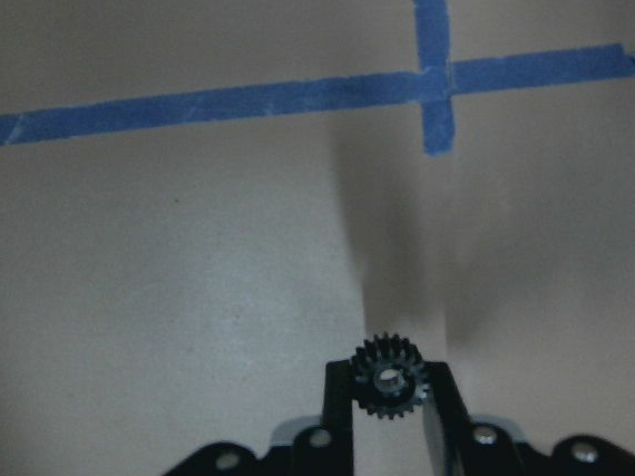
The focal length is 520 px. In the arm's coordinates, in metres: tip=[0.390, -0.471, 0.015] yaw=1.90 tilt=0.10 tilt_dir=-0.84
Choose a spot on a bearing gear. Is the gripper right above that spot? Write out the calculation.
Bearing gear: pixel (387, 367)
Going straight down, the gripper lands at: (386, 395)
Offset right in the picture ≈ 0.001 m
Offset up in the picture ≈ 0.015 m
Picture right, in the arm's axes = (cos(yaw), sin(yaw)) = (cos(1.90), sin(1.90)) = (-0.323, 0.946)
Picture up, in the arm's axes = (-sin(yaw), cos(yaw)) = (-0.946, -0.323)
Move = offset right · picture right + offset up · picture up = 0.001 · (-0.323, 0.946) + 0.015 · (-0.946, -0.323) = (-0.015, -0.004) m
Goal = tip + move = (0.390, -0.471) + (-0.015, -0.004) = (0.375, -0.475) m
Length of the move = √((-0.015)² + (-0.004)²) = 0.016 m
Lined up (within 0.02 m)? 0.016 < 0.02, so yes
